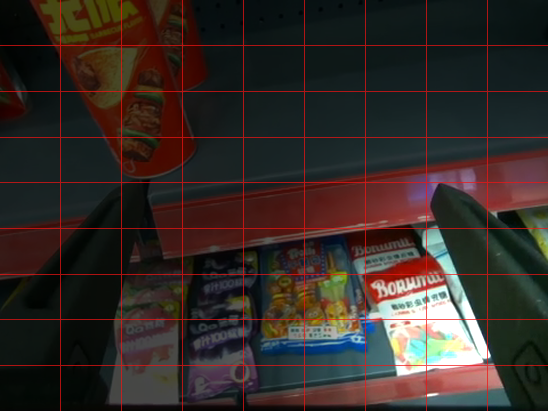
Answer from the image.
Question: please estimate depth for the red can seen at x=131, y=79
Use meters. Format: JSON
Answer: {"answer_m": 0.224}

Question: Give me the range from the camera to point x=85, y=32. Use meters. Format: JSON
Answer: {"answer_m": 0.204}

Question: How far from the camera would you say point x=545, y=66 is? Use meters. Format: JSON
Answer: {"answer_m": 0.329}

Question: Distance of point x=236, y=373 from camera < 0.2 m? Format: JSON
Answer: {"answer": false}

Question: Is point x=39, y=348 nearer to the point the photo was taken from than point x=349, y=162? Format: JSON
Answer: {"answer": true}

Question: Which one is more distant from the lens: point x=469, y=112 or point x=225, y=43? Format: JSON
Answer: {"answer": "point x=225, y=43"}

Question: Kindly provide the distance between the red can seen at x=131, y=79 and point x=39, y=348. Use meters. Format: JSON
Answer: {"answer_m": 0.195}

